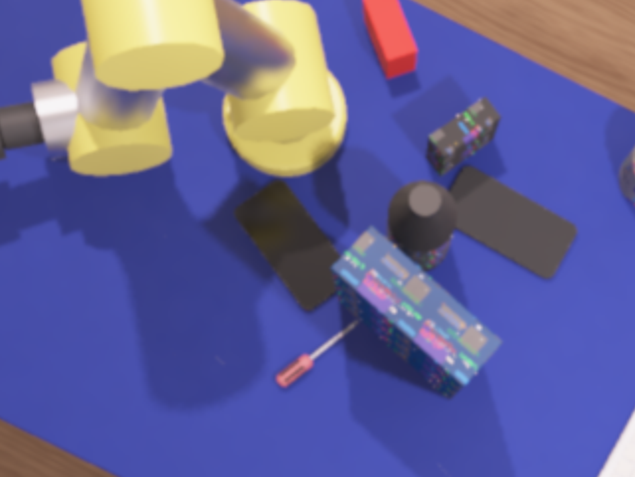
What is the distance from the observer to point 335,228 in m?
1.332

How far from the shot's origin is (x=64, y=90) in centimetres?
123.0

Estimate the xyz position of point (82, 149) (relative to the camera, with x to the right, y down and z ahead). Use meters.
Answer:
(-0.227, -0.086, 1.217)

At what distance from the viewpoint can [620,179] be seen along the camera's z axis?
1312mm

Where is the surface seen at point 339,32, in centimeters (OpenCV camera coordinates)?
(2.7, -23.5, 137.6)

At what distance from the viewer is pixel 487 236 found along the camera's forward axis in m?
1.313

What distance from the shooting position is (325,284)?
4.304 feet

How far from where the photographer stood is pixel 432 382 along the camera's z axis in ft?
4.196

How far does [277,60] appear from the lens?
112.6cm

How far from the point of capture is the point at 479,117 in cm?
125.9

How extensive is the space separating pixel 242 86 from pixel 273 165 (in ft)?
0.692

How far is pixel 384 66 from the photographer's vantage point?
1.343 metres

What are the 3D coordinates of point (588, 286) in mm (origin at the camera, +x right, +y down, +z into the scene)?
(303, 53, 1305)
